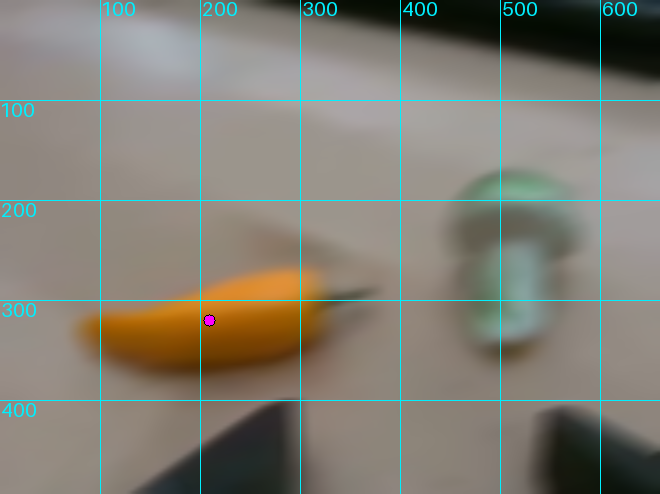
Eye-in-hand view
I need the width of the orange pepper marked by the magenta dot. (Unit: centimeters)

1.7

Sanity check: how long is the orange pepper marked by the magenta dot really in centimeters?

5.6

